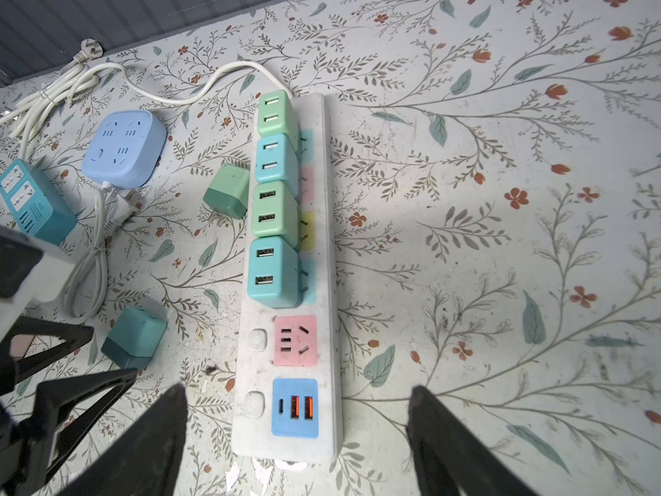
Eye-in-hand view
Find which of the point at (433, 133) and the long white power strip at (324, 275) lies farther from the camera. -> The point at (433, 133)
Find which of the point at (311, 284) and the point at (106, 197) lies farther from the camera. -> The point at (106, 197)
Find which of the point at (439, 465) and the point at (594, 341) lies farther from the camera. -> The point at (594, 341)
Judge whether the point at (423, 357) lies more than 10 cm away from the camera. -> Yep
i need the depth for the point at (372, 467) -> Approximately 20.4 cm
